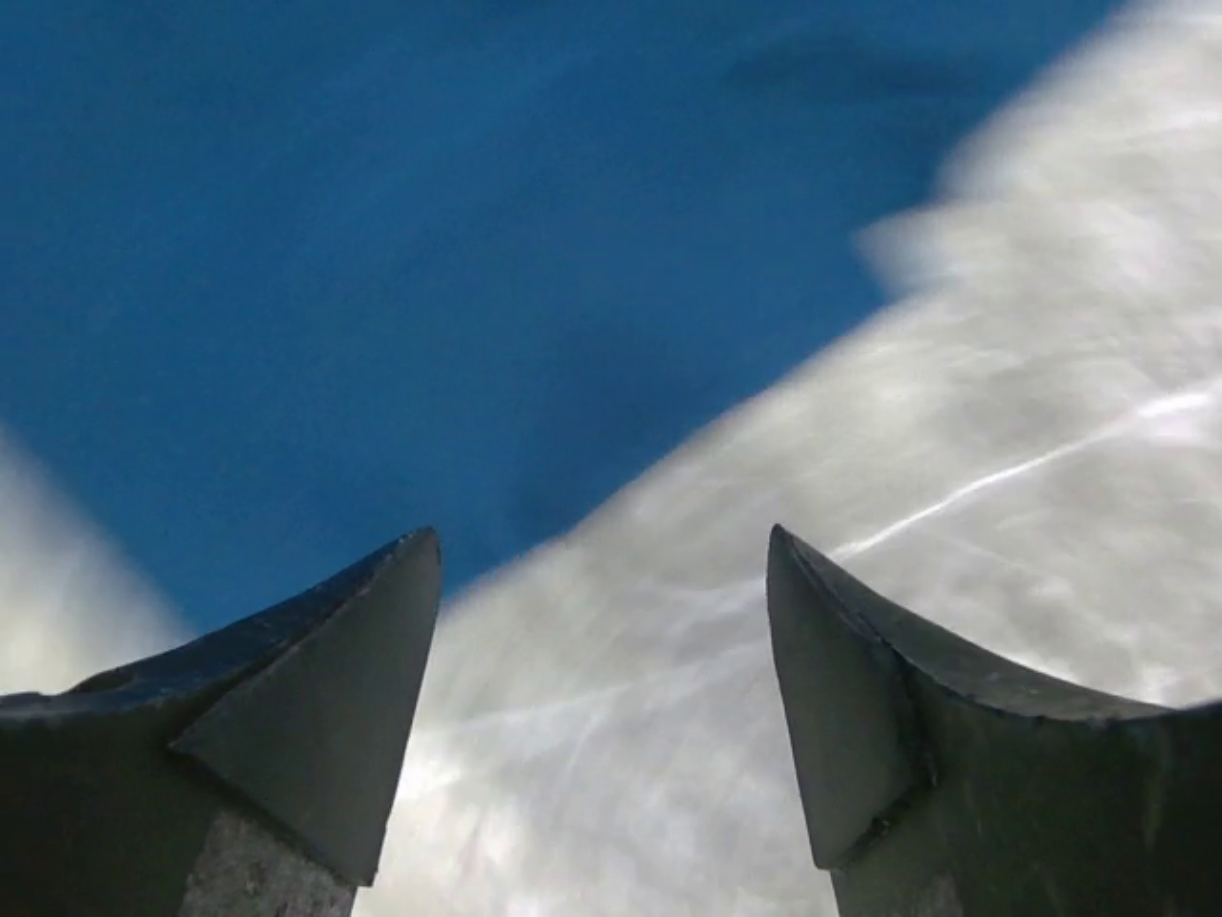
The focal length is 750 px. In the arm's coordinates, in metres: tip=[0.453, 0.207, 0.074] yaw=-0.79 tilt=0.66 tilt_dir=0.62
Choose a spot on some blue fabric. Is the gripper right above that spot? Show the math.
Blue fabric: pixel (363, 272)
Where the gripper would land: (582, 478)
Offset right in the image ≈ -0.053 m
Offset up in the image ≈ 0.054 m
Image right, in the arm's axes = (cos(yaw), sin(yaw)) = (cos(-0.79), sin(-0.79)) = (0.704, -0.710)
Image up, in the arm's axes = (-sin(yaw), cos(yaw)) = (0.710, 0.704)
Move = offset right × image right + offset up × image up = -0.053 × (0.704, -0.710) + 0.054 × (0.710, 0.704) = (0.001, 0.076) m
Target = tip + move = (0.453, 0.207) + (0.001, 0.076) = (0.454, 0.283) m
Distance to move = √(0.001² + 0.076²) = 0.076 m
Lined up (within 0.02 m)? 0.076 ≥ 0.02, so no
